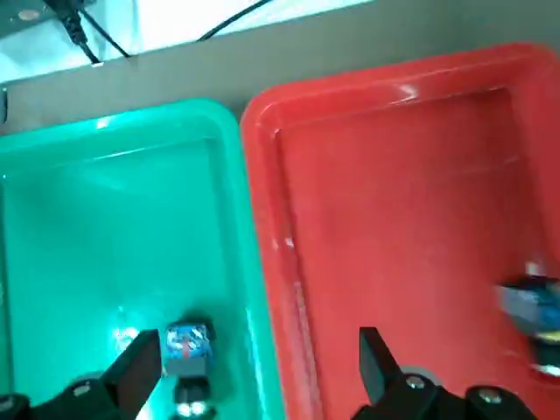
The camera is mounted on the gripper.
The distance from the gripper fingertips to the green tray @ [106, 220] is what?
[1] 88.9 centimetres
[2] 44.0 centimetres
[3] 21.8 centimetres
[4] 10.8 centimetres
=> 3
how far is the red tray @ [411, 201] away from the gripper tips
[1] 19.3 centimetres
[2] 29.3 centimetres
[3] 44.4 centimetres
=> 1
